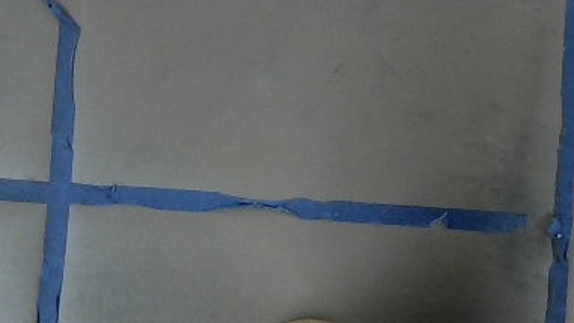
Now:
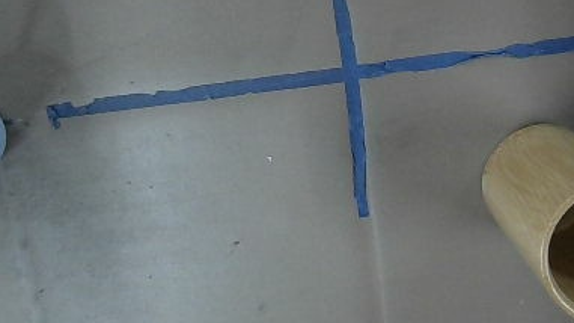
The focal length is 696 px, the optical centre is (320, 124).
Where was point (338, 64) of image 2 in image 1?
[44, 176]
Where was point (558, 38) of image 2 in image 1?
[358, 201]
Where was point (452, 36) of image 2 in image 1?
[214, 170]
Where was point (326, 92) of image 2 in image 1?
[17, 214]
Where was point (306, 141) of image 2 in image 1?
out of view
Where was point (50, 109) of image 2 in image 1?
out of view
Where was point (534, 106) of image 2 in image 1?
[312, 291]
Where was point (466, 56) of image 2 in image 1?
[228, 201]
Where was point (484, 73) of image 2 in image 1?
[250, 230]
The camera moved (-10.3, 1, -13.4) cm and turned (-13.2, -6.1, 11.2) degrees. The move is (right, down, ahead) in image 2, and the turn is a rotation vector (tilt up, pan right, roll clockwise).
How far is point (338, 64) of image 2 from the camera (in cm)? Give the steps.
Same point in image 1: (44, 176)
Lens distortion: small
With the camera's turn undone = (44, 176) rotated by (13.2, 6.1, -11.2) degrees = (125, 61)
Shift in x = 125 − 338 = -213 px
Pixels from centre = 125 − 320 = -195 px
Depth = (focal length × move right − pixels from centre × move ahead) ÷ shift = (696 × (-10.3) − (-195) × (-13.4)) ÷ (-213) = (-7168.8 − 2613) ÷ (-213) = -9781.8 ÷ (-213) = 45.9 cm
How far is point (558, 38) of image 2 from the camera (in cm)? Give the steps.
Same point in image 1: (358, 201)
Lens distortion: small
With the camera's turn undone = (358, 201) rotated by (13.2, 6.1, -11.2) degrees = (432, 24)
Shift in x = 432 − 558 = -126 px
Pixels from centre = 432 − 320 = 112 px
Depth = (focal length × move right − pixels from centre × move ahead) ÷ shift = (696 × (-10.3) − 112 × (-13.4)) ÷ (-126) = (-7168.8 − (-1500.8)) ÷ (-126) = -5668 ÷ (-126) = 45.0 cm
